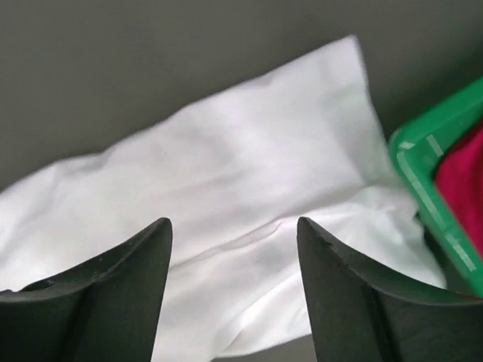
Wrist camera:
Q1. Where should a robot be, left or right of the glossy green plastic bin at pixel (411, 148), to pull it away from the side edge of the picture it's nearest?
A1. left

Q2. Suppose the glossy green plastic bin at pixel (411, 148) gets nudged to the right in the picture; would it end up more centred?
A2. no

